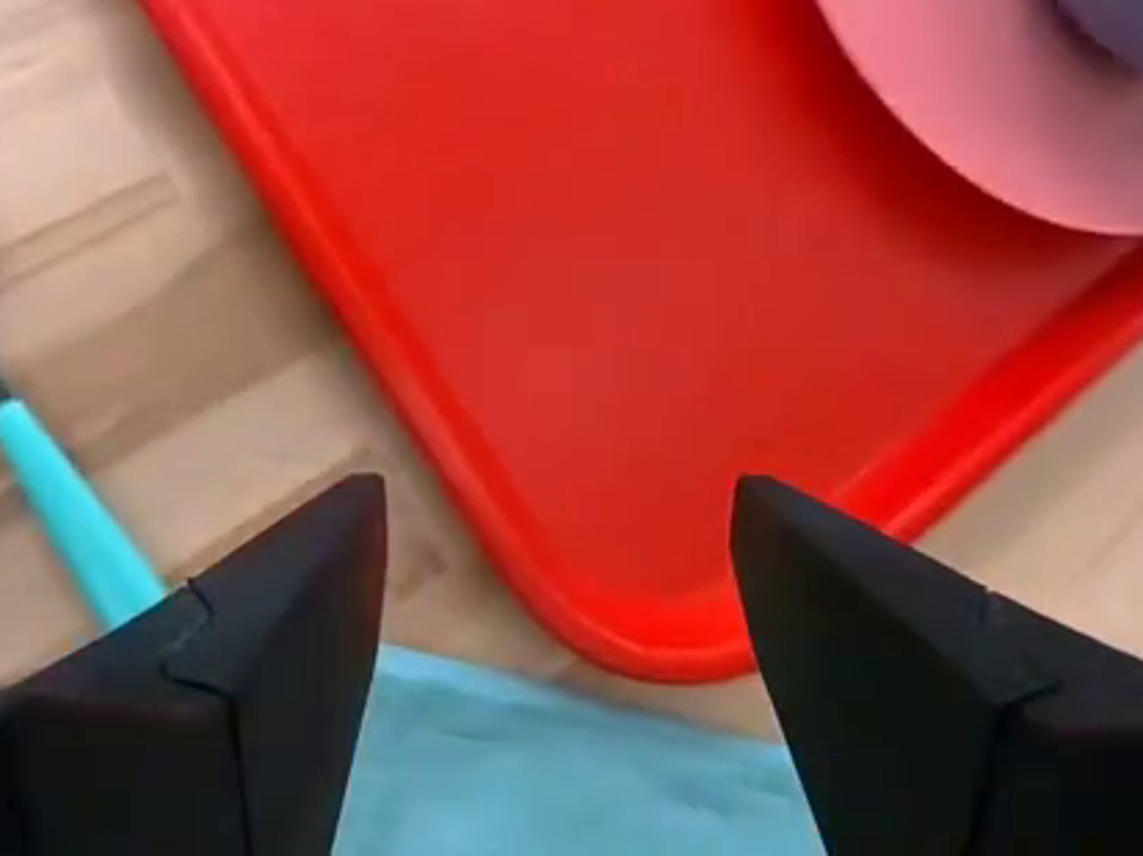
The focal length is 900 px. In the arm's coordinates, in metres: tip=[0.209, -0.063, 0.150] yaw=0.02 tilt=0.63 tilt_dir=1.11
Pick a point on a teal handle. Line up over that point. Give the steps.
Teal handle: pixel (106, 561)
Where the gripper would land: (351, 540)
Error right in the picture ≈ -0.065 m
Error up in the picture ≈ -0.006 m
Picture right, in the arm's axes = (cos(yaw), sin(yaw)) = (cos(0.02), sin(0.02)) = (1.000, 0.020)
Picture up, in the arm's axes = (-sin(yaw), cos(yaw)) = (-0.020, 1.000)
Move = error right × picture right + error up × picture up = -0.065 × (1.000, 0.020) + (-0.006) × (-0.020, 1.000) = (-0.065, -0.007) m
Goal = tip + move = (0.209, -0.063) + (-0.065, -0.007) = (0.144, -0.070) m
Length of the move = √((-0.065)² + (-0.007)²) = 0.065 m
Lined up before the move (within 0.02 m)? 0.065 ≥ 0.02, so no
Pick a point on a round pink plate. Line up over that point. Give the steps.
Round pink plate: pixel (1119, 150)
Where the gripper would land: (351, 540)
Error right in the picture ≈ 0.300 m
Error up in the picture ≈ 0.152 m
Picture right, in the arm's axes = (cos(yaw), sin(yaw)) = (cos(0.02), sin(0.02)) = (1.000, 0.020)
Picture up, in the arm's axes = (-sin(yaw), cos(yaw)) = (-0.020, 1.000)
Move = error right × picture right + error up × picture up = 0.300 × (1.000, 0.020) + 0.152 × (-0.020, 1.000) = (0.297, 0.158) m
Goal = tip + move = (0.209, -0.063) + (0.297, 0.158) = (0.506, 0.095) m
Length of the move = √(0.297² + 0.158²) = 0.336 m
Lined up before the move (within 0.02 m)? 0.336 ≥ 0.02, so no
